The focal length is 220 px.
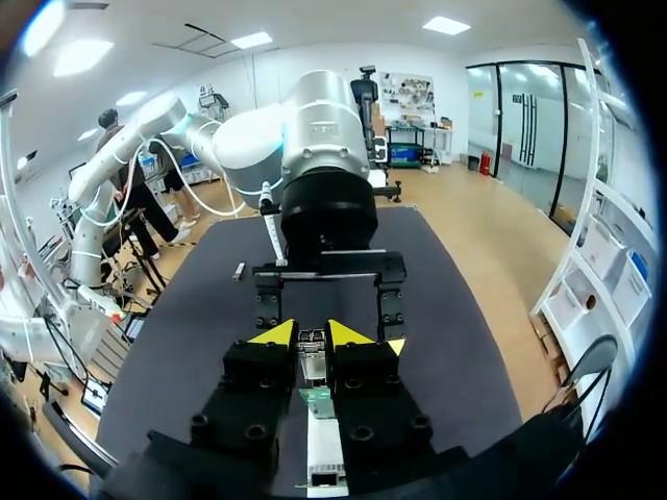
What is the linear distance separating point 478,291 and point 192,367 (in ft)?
5.136

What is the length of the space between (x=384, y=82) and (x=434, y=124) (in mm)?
1156

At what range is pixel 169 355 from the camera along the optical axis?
0.290m

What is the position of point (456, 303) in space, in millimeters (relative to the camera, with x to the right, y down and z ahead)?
(245, 108, 328)

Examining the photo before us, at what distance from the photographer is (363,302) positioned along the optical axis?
37.2 centimetres

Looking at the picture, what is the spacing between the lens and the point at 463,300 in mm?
330

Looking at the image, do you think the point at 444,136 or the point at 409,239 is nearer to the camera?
the point at 409,239

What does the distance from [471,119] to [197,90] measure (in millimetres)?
5182

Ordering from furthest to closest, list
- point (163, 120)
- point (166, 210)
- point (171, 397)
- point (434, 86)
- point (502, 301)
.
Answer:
point (434, 86), point (166, 210), point (502, 301), point (163, 120), point (171, 397)

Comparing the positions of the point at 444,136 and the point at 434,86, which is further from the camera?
the point at 444,136

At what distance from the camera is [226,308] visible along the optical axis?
15.25 inches

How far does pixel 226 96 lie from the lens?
117.42 inches

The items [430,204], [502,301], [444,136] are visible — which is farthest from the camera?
[444,136]

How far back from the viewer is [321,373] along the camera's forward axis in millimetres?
110

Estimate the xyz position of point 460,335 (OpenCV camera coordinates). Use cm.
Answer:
(22.2, 14.7, 27.5)

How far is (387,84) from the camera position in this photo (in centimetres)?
284.8

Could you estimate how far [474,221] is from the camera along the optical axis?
184.9 cm

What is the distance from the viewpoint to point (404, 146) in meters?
3.244

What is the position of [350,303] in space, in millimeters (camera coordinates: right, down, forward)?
(54, 106, 374)

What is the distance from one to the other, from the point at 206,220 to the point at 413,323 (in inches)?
111.41

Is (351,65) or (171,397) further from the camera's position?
(351,65)

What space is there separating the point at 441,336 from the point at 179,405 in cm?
42.1

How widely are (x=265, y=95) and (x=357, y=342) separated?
395.9 centimetres
